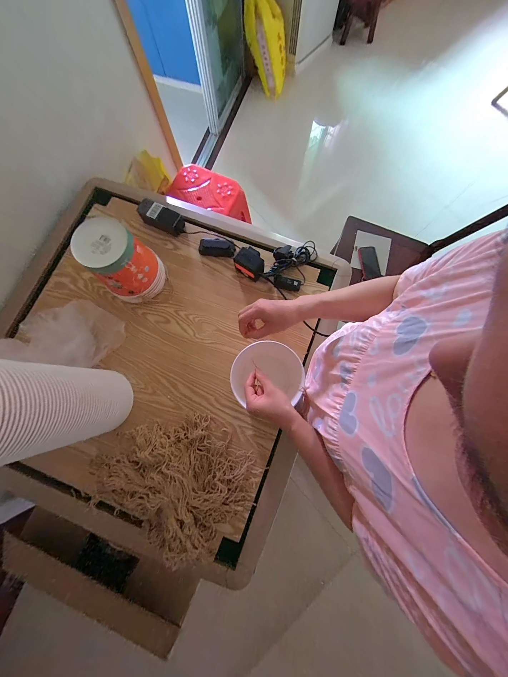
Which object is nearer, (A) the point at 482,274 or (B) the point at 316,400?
(A) the point at 482,274

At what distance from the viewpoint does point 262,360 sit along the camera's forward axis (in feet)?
2.057

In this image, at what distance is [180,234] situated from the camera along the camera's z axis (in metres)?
0.710

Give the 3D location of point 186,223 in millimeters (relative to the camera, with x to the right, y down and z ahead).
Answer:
(-207, -354, 712)

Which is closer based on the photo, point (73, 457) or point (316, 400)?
point (316, 400)

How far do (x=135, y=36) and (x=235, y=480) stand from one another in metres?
1.517

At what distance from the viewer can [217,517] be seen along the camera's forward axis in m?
0.541

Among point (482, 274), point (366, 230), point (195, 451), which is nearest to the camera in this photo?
point (482, 274)

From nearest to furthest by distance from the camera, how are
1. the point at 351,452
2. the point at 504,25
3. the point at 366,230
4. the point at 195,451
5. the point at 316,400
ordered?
the point at 351,452 → the point at 316,400 → the point at 195,451 → the point at 366,230 → the point at 504,25

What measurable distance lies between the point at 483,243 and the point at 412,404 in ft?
0.623

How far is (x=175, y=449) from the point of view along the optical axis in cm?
56.5

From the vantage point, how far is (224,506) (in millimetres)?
547

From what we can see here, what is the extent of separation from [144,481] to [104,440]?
16.2 cm

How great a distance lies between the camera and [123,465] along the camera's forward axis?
56.2 cm

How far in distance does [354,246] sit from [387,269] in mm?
186

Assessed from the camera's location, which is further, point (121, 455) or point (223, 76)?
point (223, 76)

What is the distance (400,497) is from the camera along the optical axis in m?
0.228

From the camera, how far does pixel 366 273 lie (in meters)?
1.075

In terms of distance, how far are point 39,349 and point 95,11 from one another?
3.638 ft

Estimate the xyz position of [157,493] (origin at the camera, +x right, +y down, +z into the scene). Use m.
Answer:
(-0.218, 0.349, 0.522)

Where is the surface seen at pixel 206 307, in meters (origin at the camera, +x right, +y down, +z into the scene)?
(-0.139, -0.089, 0.674)

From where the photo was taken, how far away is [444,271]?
0.885 ft

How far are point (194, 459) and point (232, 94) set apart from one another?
210.4 centimetres
